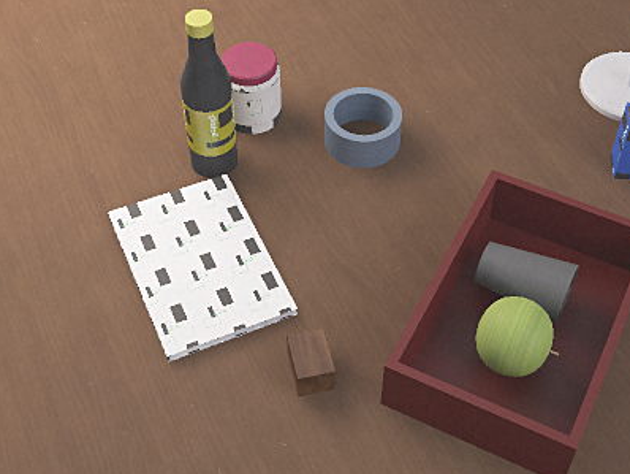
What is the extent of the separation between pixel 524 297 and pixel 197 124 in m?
0.43

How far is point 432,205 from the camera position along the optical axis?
126.1 centimetres

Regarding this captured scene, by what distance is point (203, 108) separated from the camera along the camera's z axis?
3.922 feet

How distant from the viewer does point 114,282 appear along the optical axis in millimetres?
1187

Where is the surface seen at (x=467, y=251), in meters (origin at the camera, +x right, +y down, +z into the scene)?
(0.176, 0.016, 1.183)

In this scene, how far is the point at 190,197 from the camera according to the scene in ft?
4.12

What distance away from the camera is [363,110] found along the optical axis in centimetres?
134.1

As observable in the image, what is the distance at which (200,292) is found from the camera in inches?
45.85

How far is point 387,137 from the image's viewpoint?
1.27m

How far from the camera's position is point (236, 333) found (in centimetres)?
113.9

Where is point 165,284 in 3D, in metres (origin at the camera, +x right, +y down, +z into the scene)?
(-0.170, 0.054, 1.172)

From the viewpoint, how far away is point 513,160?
1.31 metres

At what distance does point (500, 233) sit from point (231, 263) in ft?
1.06

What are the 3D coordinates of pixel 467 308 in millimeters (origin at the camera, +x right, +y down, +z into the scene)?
(173, 80, 1160)
